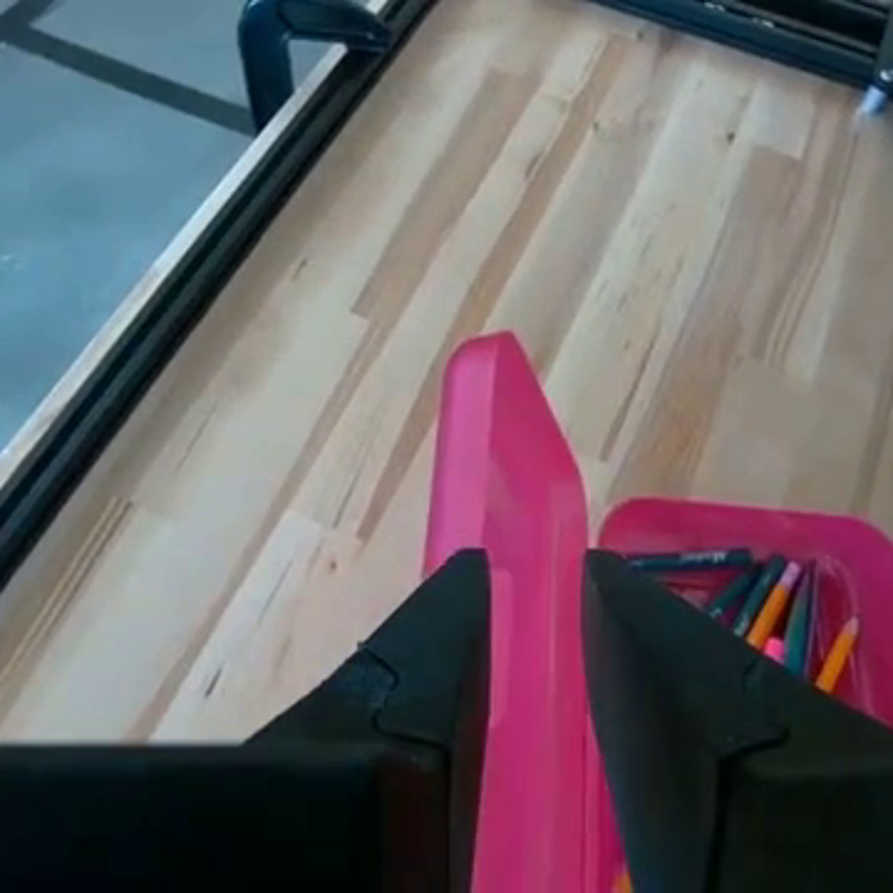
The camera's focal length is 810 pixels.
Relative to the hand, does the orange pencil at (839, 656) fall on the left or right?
Looks like right.
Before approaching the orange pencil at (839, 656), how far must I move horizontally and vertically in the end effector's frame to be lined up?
You'd move 0.158 metres right and 0.157 metres down.
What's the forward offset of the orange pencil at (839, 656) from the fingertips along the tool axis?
0.218 metres or so.
